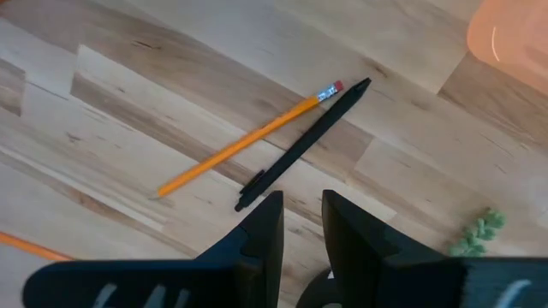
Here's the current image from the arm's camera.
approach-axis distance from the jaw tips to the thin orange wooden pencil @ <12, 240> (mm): 148
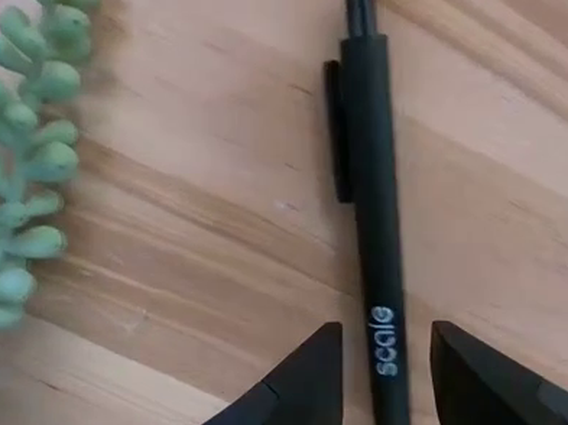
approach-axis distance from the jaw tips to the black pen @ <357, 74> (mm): 5
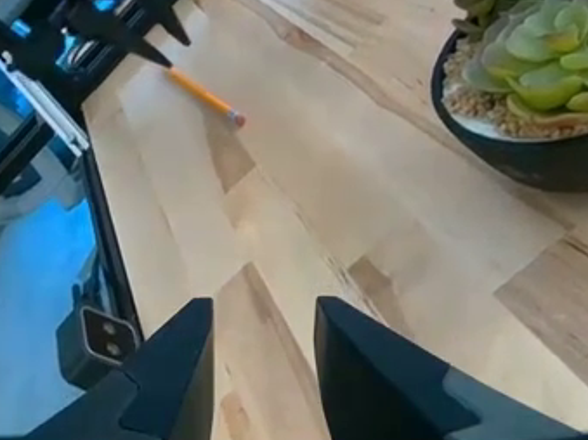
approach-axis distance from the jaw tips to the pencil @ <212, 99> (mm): 395
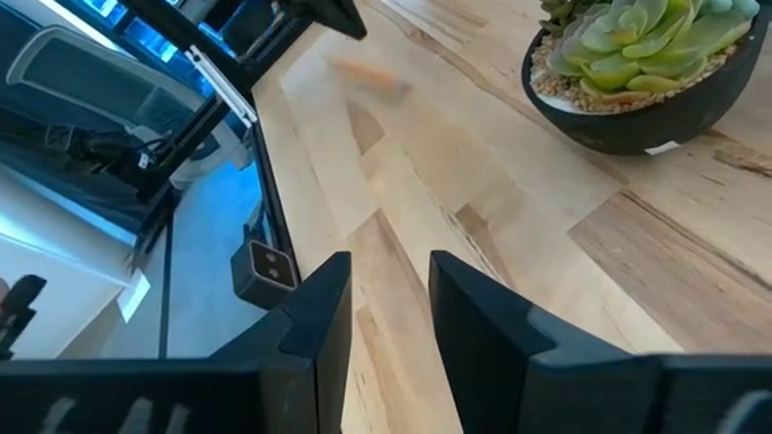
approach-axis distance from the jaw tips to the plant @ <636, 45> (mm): 95
